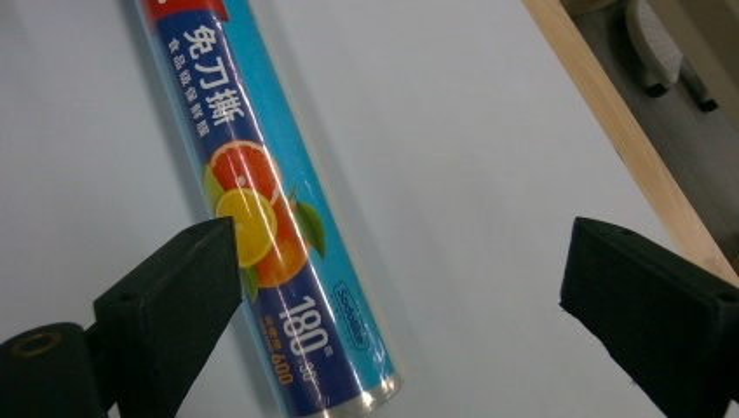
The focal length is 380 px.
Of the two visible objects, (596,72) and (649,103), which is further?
(649,103)

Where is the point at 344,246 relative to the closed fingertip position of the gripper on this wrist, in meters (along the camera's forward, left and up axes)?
(0.054, 0.020, -0.010)

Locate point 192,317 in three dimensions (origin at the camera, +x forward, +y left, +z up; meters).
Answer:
(0.072, 0.034, -0.021)

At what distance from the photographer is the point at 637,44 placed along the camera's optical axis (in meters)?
1.411

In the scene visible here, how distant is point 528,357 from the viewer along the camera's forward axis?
245mm

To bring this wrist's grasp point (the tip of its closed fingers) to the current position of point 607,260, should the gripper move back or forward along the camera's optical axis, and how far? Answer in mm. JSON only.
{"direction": "back", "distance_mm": 32}

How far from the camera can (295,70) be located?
24.7 cm

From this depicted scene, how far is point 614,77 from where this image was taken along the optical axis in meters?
1.388

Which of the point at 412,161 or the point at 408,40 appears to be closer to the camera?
the point at 412,161

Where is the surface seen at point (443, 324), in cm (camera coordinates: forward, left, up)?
(23.0, -4.5, -7.1)

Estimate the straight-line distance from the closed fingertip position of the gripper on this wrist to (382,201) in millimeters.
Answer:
129

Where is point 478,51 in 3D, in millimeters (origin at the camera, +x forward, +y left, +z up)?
(318, -92, 133)

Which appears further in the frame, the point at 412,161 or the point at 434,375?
the point at 412,161

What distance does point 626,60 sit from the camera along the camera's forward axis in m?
1.453

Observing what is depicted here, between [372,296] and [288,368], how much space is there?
7.9 cm

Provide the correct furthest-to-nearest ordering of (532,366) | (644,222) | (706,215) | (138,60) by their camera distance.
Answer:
(706,215)
(644,222)
(532,366)
(138,60)

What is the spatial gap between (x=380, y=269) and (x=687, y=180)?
5.280 feet

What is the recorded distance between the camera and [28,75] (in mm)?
190

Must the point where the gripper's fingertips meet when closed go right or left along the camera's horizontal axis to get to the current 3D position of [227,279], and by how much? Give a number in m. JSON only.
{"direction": "left", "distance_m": 0.041}

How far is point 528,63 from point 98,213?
34.3cm

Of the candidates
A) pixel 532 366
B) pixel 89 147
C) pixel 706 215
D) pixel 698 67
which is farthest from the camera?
pixel 706 215

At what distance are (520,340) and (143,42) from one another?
29.4 centimetres

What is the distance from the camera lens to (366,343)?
6.02 inches

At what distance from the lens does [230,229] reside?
88 millimetres

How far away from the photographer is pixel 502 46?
1.091ft

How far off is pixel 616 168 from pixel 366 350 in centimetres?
30.5

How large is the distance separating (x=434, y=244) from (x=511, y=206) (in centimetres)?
7.5
